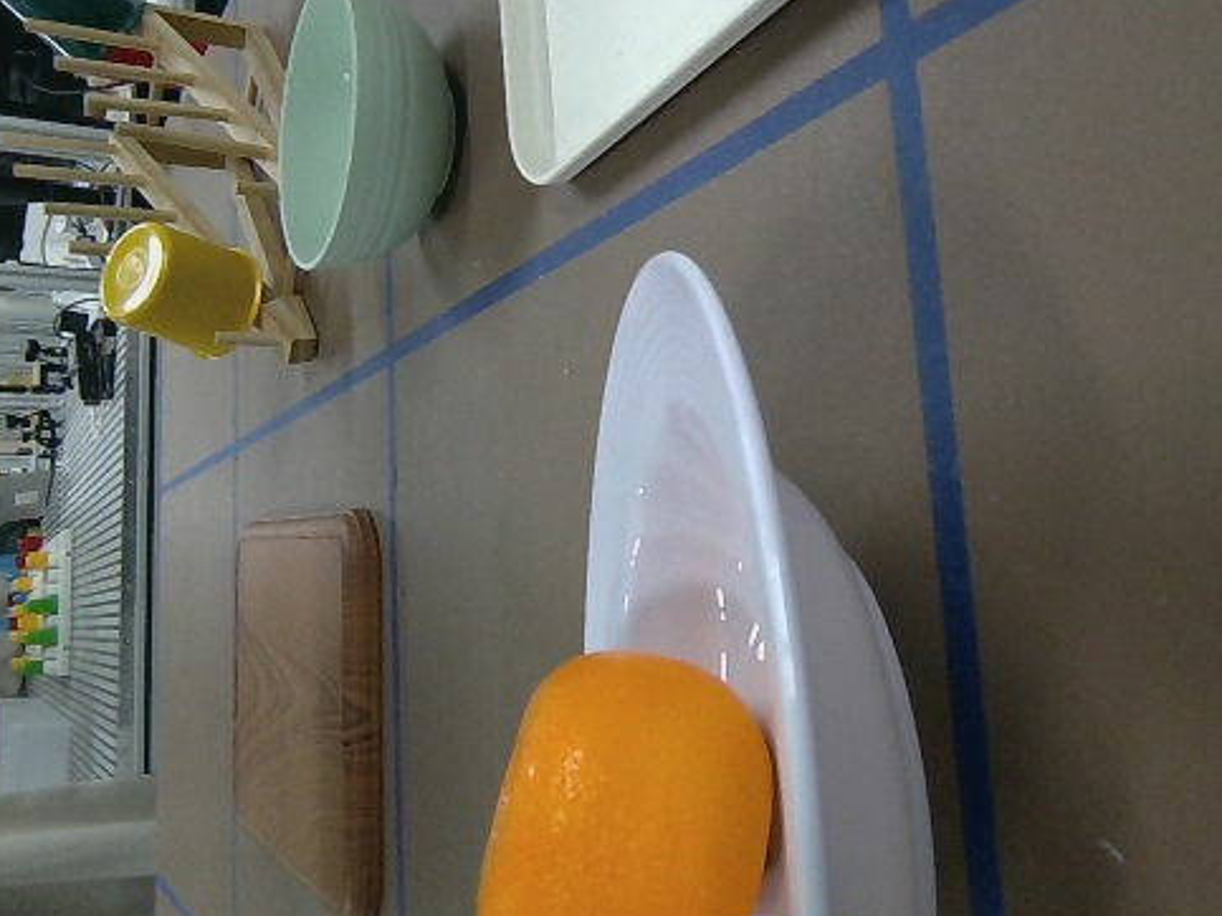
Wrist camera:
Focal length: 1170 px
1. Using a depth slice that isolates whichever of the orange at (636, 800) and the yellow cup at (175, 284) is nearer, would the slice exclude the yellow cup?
yes
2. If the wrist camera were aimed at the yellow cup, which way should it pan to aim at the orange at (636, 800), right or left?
right
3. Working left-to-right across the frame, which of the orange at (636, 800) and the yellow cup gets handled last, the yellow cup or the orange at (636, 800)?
the orange
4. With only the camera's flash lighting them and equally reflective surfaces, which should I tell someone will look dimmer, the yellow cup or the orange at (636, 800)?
the yellow cup
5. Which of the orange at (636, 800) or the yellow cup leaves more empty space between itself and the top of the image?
the orange
